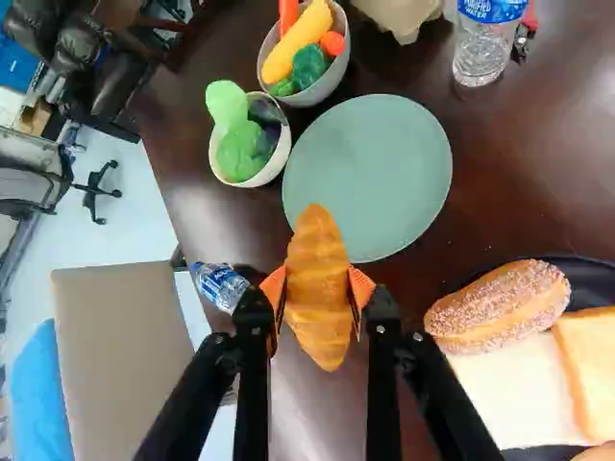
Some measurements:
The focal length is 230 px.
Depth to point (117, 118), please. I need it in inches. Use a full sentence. The estimated depth of point (117, 118) from the camera is 70.9 in.
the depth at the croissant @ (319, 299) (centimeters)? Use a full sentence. The croissant @ (319, 299) sits 17.2 cm from the camera.
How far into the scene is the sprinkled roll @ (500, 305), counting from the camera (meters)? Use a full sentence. The camera is separated from the sprinkled roll @ (500, 305) by 0.207 m.
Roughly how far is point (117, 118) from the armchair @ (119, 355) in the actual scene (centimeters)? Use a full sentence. A straight line from point (117, 118) to the armchair @ (119, 355) would be 210.7 cm long.
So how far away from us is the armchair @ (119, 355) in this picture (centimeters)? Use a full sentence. Relative to the camera, the armchair @ (119, 355) sits at a depth of 53.4 cm.
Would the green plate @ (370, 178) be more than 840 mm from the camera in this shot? No.
